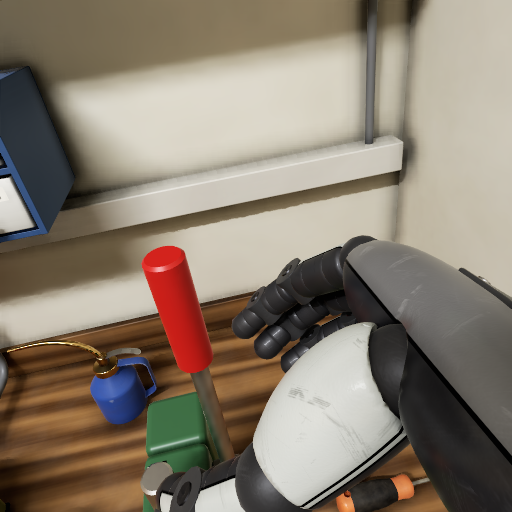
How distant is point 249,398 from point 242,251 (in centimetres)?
26.5

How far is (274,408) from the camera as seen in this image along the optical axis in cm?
8.3

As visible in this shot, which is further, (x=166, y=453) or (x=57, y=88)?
(x=57, y=88)

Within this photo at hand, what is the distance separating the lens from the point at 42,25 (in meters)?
0.517

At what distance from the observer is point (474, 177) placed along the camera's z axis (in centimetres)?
53.1

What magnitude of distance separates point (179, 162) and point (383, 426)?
62.1 centimetres

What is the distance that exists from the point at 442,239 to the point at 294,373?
63.1cm

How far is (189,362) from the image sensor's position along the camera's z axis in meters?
0.265

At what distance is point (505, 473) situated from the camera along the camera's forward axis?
0.049 metres

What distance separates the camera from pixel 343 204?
746mm

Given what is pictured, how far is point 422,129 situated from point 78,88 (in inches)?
20.40

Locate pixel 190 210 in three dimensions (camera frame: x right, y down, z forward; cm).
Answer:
(-10.6, -7.4, 64.6)

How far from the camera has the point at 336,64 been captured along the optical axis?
0.610 metres

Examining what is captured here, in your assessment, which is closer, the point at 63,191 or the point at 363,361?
the point at 363,361

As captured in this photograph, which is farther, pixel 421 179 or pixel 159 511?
pixel 421 179

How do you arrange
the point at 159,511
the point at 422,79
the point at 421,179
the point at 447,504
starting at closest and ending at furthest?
1. the point at 447,504
2. the point at 159,511
3. the point at 422,79
4. the point at 421,179

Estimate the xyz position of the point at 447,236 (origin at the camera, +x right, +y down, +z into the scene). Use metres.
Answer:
(0.299, -0.030, 0.624)

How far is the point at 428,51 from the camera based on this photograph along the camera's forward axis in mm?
571

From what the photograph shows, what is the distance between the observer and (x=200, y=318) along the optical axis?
256 mm

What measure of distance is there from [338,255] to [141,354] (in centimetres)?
75.7

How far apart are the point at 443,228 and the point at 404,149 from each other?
16.2 centimetres

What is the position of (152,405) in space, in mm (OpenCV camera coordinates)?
(-107, 155, 413)

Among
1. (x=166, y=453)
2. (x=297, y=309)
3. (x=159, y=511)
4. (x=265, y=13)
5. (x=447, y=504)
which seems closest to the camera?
(x=447, y=504)
